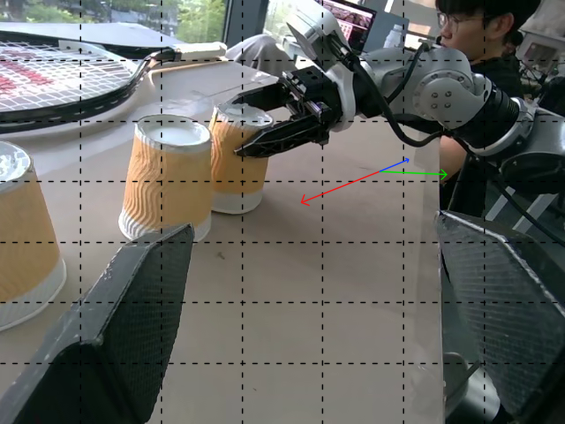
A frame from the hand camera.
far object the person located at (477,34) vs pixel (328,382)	the person located at (477,34)
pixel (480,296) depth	7.9 cm
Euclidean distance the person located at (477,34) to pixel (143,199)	92.4 cm
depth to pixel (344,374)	22.1 cm
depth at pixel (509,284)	7.0 cm
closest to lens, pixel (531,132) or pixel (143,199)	pixel (143,199)
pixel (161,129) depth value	25.0 cm
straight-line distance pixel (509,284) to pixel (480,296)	1.0 cm
